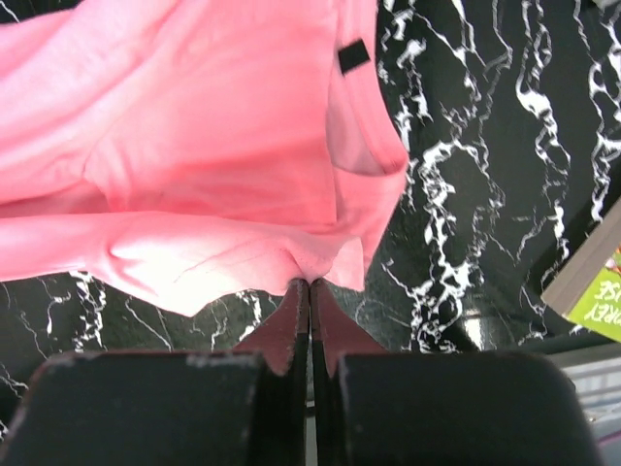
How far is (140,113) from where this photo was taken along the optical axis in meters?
0.26

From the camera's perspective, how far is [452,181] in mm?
306

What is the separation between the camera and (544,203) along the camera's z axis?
0.32m

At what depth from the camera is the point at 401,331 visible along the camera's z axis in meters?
0.36

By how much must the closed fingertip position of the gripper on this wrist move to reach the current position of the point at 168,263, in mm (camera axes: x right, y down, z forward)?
(-92, -2, 96)

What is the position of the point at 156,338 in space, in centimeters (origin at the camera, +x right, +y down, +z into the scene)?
(-14.6, 9.4, 35.0)

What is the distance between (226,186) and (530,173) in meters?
0.24

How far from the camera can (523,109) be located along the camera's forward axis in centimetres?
28.7

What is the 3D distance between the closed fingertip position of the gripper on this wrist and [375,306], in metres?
0.21

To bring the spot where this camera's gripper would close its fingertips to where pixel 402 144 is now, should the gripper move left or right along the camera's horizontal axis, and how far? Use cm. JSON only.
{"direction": "right", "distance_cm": 6.7}

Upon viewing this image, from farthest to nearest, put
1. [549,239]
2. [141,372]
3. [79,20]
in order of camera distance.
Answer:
1. [549,239]
2. [79,20]
3. [141,372]

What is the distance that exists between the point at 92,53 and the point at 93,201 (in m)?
0.10

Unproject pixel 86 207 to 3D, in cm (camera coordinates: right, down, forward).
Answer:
(-17.5, -2.3, 28.9)

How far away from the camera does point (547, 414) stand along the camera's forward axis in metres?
0.03

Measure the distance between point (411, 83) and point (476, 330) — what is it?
23.9cm

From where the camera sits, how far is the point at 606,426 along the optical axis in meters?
0.43

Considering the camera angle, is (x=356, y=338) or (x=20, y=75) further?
(x=20, y=75)

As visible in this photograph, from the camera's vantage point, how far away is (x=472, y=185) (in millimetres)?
309

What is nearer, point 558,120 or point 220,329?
point 558,120

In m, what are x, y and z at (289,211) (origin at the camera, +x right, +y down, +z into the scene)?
(-0.019, -0.020, 0.288)

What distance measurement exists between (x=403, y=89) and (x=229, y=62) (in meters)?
0.12

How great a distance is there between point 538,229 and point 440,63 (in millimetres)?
168

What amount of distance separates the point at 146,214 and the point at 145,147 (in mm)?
51

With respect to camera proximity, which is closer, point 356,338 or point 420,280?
point 356,338

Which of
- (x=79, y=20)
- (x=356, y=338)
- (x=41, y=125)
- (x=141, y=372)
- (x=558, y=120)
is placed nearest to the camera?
(x=141, y=372)

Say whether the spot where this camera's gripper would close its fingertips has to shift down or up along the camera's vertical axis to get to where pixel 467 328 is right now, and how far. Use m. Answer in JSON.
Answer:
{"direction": "down", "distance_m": 0.069}

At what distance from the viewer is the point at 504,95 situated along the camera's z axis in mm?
282
